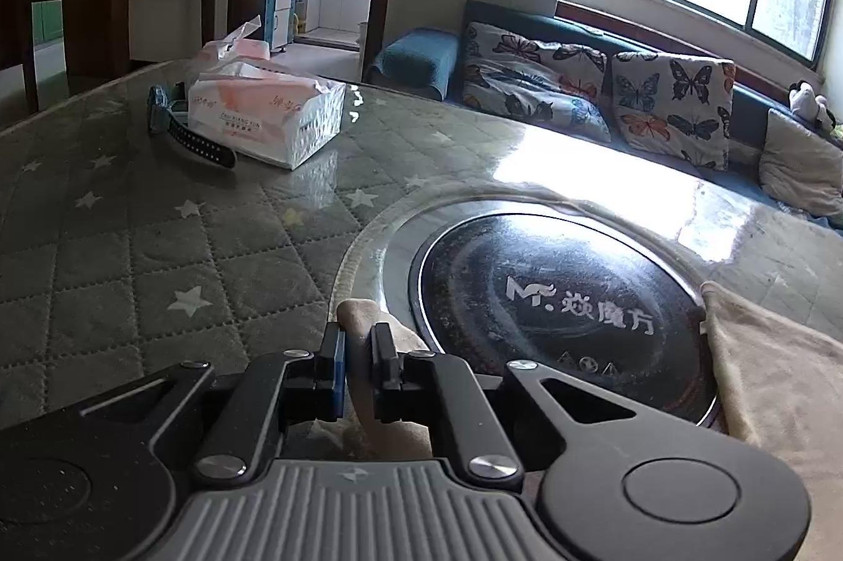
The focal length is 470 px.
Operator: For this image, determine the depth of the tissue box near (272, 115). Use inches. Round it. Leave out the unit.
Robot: 15
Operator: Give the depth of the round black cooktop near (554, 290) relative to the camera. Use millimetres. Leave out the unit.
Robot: 296
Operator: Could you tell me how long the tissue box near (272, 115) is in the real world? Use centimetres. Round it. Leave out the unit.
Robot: 14
